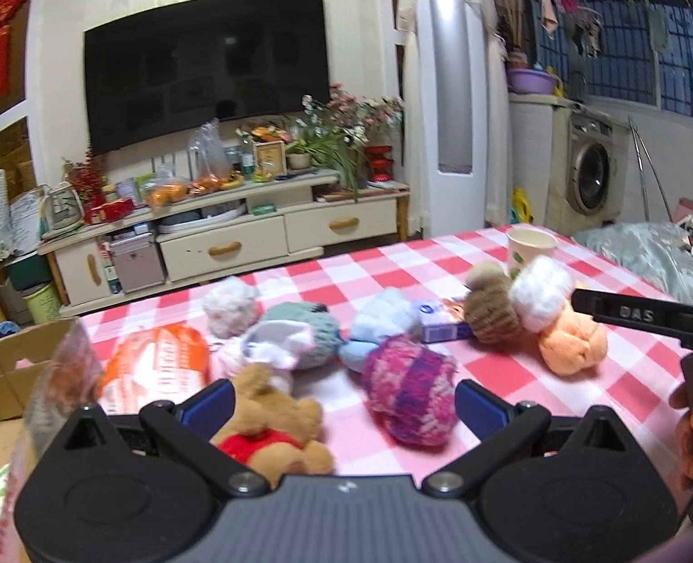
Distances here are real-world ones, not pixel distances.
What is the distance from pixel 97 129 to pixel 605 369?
70.87 inches

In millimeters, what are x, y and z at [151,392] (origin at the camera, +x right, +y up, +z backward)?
(-132, -73, -192)

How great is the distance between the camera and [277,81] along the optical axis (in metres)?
1.326

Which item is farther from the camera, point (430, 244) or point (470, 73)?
point (470, 73)

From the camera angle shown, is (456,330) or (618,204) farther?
(618,204)

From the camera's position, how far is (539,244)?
1.283ft

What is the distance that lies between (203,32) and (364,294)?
147.6 centimetres

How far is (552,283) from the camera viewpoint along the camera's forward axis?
0.264m

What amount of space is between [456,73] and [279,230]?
1036mm

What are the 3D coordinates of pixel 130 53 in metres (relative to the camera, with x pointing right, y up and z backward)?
(-0.954, 1.036, -1.014)

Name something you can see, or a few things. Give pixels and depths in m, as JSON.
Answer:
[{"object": "pink-purple yarn ball", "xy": [410, 389], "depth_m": 0.212}, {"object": "red shirt", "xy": [262, 442], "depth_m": 0.175}, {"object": "small purple box", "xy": [442, 323], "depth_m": 0.327}, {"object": "red-checked tablecloth", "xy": [494, 371], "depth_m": 0.285}, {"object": "orange ball", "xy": [571, 343], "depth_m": 0.247}, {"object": "orange tissue pack", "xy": [156, 371], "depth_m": 0.207}]

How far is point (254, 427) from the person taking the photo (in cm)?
17.4

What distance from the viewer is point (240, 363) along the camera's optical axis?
0.239 meters

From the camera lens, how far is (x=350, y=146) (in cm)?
143.4

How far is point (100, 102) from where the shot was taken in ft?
3.458

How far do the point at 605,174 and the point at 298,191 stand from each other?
1.833m

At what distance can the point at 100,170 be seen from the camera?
120.7 centimetres

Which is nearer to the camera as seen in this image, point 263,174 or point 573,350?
point 573,350
